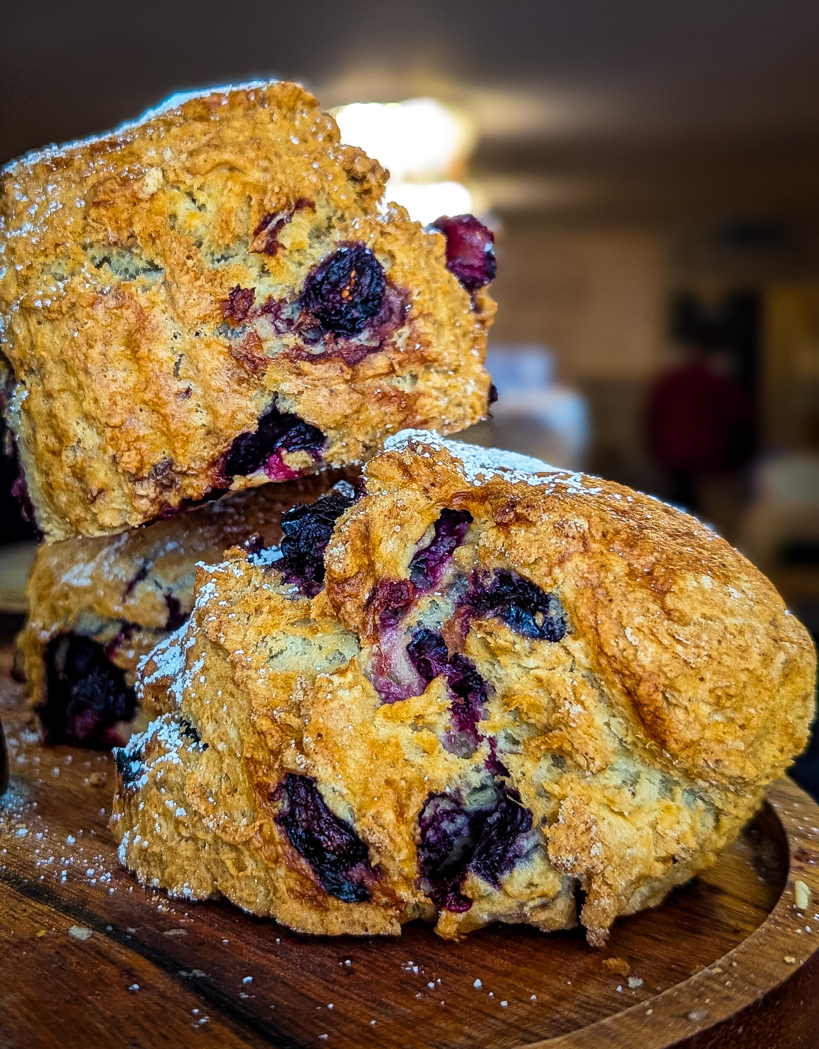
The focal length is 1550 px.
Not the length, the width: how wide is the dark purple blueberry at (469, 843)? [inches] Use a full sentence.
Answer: Side to side, the width of the dark purple blueberry at (469, 843) is about 0.6 inches.
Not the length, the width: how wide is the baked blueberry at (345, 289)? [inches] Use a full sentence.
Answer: Side to side, the width of the baked blueberry at (345, 289) is about 0.4 inches.
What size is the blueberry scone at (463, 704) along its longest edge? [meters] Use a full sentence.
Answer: The longest measurement of the blueberry scone at (463, 704) is around 0.087 meters.
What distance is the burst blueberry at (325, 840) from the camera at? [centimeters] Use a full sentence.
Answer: The burst blueberry at (325, 840) lies at roughly 18.9 centimeters from the camera.
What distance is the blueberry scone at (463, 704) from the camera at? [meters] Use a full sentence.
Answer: The camera sees the blueberry scone at (463, 704) at a depth of 0.193 meters.
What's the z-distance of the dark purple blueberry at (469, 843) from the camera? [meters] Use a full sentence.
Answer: The range from the camera to the dark purple blueberry at (469, 843) is 0.192 meters.
